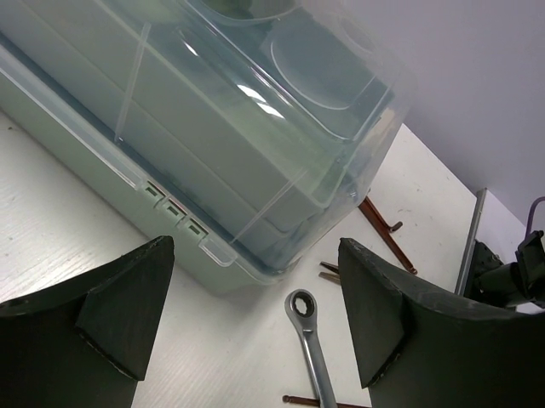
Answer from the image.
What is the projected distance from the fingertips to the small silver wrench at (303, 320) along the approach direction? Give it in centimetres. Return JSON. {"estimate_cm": 5.1}
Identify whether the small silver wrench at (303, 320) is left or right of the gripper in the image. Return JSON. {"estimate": "right"}
